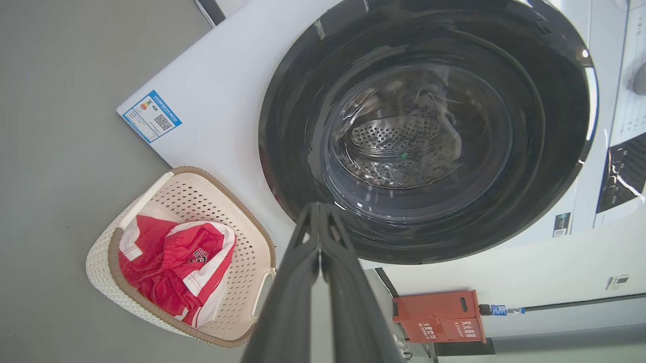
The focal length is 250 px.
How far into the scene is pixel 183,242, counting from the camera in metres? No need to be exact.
0.43 m.

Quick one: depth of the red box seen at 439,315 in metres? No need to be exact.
1.35 m.

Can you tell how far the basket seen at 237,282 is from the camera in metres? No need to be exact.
0.53 m.

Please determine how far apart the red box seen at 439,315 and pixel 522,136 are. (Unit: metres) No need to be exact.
1.37 m.

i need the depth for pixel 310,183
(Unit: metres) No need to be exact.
0.46 m.

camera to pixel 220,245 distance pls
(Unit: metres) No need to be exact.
0.51 m.

